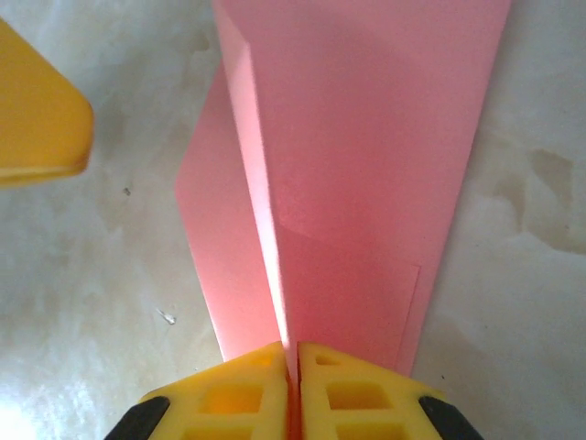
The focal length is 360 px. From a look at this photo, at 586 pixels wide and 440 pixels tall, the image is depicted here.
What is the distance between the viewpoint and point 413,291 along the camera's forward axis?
9.4 cm

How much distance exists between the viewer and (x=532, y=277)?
0.084 meters

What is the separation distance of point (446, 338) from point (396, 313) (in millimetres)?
13

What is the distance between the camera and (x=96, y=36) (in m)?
0.182

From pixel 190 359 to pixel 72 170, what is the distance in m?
0.070

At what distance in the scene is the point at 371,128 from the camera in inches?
4.22

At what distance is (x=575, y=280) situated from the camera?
8.0 centimetres

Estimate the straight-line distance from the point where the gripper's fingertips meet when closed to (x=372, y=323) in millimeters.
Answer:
23

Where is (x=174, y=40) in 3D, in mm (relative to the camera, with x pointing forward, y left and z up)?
(156, 52, 80)

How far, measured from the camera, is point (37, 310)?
15.4cm

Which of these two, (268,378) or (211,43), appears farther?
(211,43)

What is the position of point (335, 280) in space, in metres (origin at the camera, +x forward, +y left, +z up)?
(0.103, -0.012, -0.016)

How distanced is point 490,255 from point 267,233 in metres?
0.062

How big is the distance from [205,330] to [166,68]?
111mm

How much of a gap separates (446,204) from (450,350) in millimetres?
37

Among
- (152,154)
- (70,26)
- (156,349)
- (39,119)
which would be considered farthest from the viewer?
(70,26)

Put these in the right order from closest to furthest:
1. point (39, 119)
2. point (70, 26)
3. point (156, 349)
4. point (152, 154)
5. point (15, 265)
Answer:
point (39, 119) → point (156, 349) → point (152, 154) → point (15, 265) → point (70, 26)

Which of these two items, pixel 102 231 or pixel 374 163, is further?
pixel 102 231

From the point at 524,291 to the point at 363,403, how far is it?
0.047 metres

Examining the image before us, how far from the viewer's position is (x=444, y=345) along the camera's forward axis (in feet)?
0.290

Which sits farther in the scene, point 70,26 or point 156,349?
point 70,26

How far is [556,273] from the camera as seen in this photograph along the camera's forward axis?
0.082 m

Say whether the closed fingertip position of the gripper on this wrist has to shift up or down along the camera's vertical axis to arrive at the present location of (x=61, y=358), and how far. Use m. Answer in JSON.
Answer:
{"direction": "down", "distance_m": 0.018}

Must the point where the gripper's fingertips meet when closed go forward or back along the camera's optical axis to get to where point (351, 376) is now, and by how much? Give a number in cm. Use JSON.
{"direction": "back", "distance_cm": 2.2}

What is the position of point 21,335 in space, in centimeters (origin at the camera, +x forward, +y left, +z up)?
(15.5, 11.8, -4.8)

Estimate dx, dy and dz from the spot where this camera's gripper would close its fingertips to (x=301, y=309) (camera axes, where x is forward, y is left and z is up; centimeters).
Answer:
(1.1, -0.2, 1.1)

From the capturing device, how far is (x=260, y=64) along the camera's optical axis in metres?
0.129
